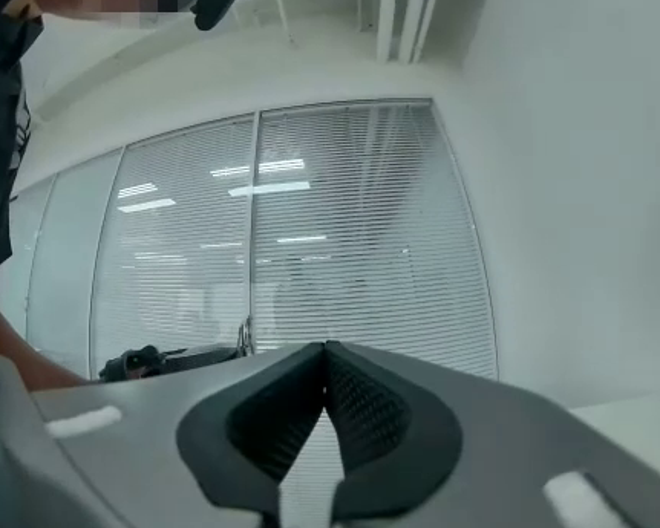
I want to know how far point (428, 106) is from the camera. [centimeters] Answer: about 106.0 centimeters
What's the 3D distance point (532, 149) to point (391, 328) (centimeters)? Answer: about 96.1 centimeters
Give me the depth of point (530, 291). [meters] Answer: about 0.855 meters
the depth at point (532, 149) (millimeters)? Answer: about 706 millimeters
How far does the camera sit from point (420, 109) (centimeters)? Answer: about 106.3 centimeters
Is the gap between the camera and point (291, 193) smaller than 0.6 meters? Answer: no
